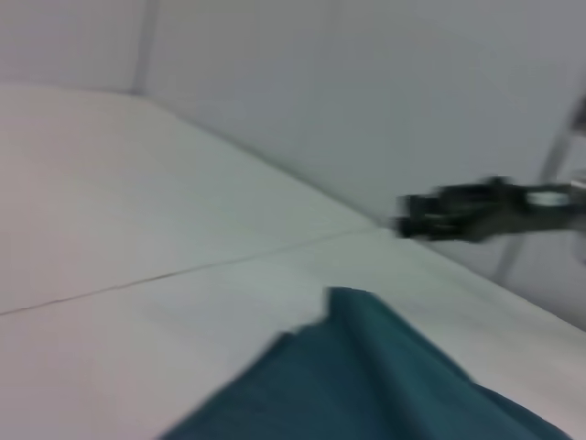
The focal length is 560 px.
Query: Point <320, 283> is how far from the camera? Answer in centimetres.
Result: I'd estimate 59.6 cm.
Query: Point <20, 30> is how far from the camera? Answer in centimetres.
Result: I'd estimate 89.8 cm.
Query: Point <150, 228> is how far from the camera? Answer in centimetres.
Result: I'd estimate 58.4 cm.
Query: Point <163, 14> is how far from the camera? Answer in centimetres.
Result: I'd estimate 106.1 cm.
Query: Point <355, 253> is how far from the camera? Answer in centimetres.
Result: I'd estimate 72.2 cm.
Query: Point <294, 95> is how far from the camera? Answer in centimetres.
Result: I'd estimate 93.7 cm.
